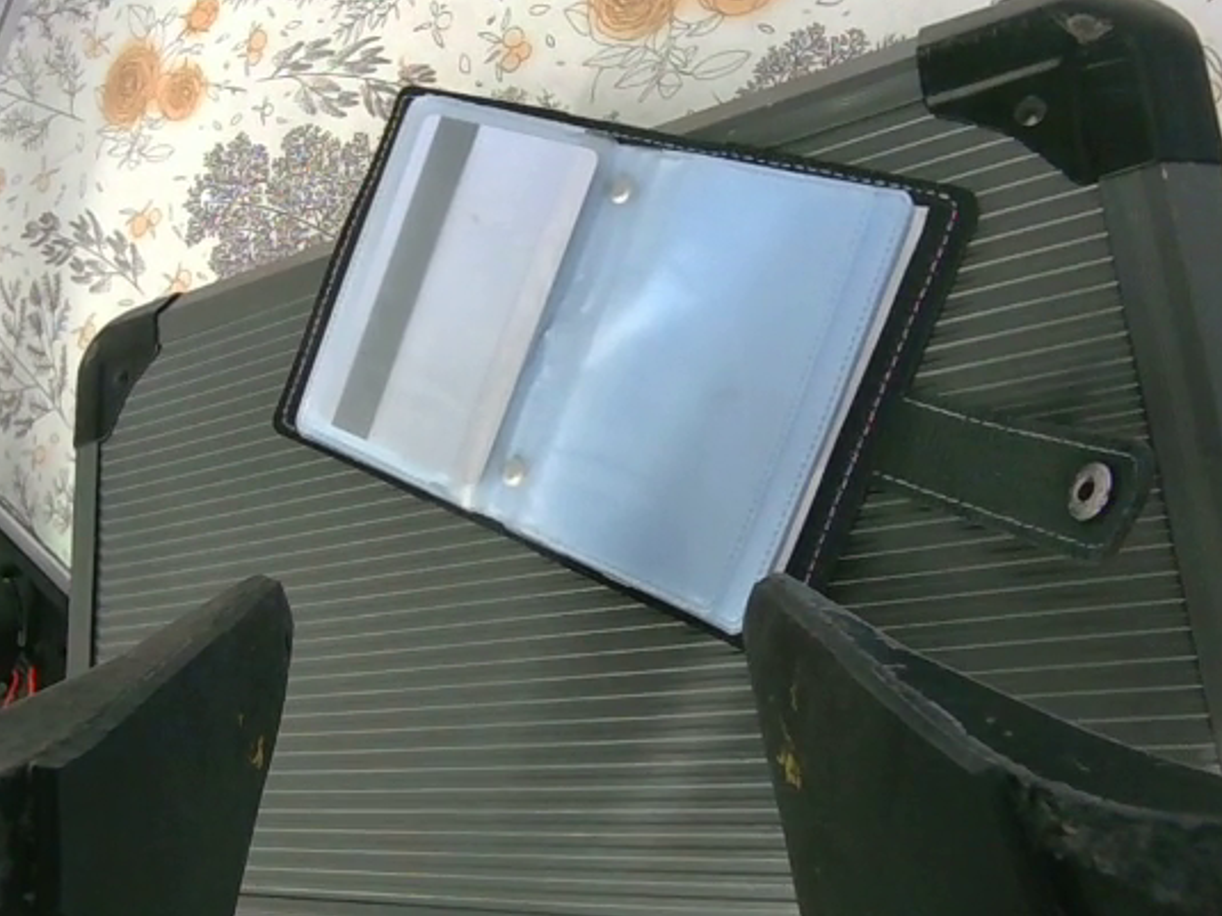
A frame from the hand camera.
I want to know how far the wallet is from the camera.
[A] 5.2 cm [B] 13.8 cm [C] 8.5 cm [D] 22.6 cm
Answer: [D]
Any idea how wide the wallet is?
[A] 4.9 cm [B] 9.8 cm
Answer: [B]
